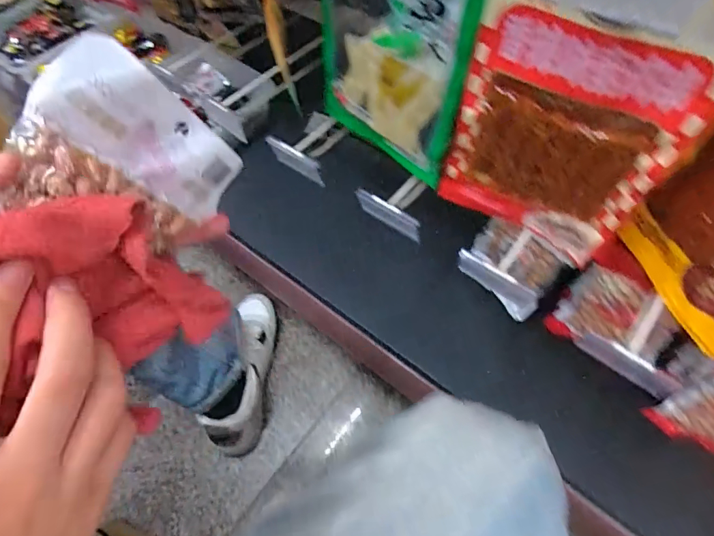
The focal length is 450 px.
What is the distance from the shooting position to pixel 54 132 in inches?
7.96

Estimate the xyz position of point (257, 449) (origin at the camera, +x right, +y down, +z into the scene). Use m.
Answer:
(-0.169, 0.307, 0.782)

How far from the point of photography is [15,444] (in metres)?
0.172

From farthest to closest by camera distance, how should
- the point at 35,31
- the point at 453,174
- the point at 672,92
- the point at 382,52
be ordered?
1. the point at 35,31
2. the point at 453,174
3. the point at 382,52
4. the point at 672,92

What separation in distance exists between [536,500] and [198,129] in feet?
0.900

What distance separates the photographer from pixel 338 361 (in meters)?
0.851

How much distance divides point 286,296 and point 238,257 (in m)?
0.120

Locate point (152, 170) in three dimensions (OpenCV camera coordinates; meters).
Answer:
(-0.111, -0.053, 0.241)

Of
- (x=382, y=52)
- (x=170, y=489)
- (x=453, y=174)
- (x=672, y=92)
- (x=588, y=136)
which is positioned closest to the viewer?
(x=672, y=92)

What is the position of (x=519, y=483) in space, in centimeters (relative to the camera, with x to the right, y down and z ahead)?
(8.7, 11.6, 25.1)

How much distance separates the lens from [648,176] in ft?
1.116

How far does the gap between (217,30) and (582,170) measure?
65.0 centimetres

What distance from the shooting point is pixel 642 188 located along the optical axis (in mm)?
348

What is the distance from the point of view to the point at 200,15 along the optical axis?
27.33 inches

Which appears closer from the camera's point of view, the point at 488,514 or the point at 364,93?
the point at 488,514

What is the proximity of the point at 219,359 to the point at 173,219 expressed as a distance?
43.1 centimetres

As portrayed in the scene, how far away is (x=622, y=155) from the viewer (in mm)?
345

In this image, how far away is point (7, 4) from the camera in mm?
1165

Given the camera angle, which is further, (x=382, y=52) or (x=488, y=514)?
(x=382, y=52)

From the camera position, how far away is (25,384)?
18.9 centimetres

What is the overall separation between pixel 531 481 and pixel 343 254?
628 millimetres

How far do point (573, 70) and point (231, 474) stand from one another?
2.447 ft

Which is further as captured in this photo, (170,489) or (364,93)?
(170,489)
